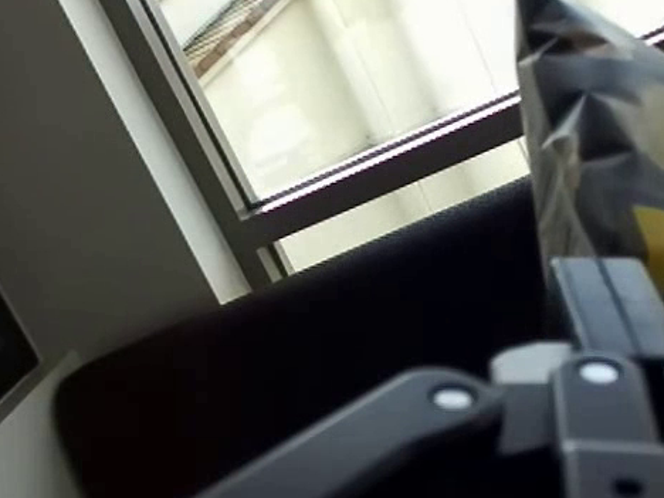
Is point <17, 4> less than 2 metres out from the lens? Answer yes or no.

Yes.

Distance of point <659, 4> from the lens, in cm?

135.0 centimetres.

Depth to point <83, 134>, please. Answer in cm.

130.7 centimetres.

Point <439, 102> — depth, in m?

1.428 metres.

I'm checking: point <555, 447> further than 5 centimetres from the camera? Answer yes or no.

Yes.

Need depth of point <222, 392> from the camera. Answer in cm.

122.9 centimetres.

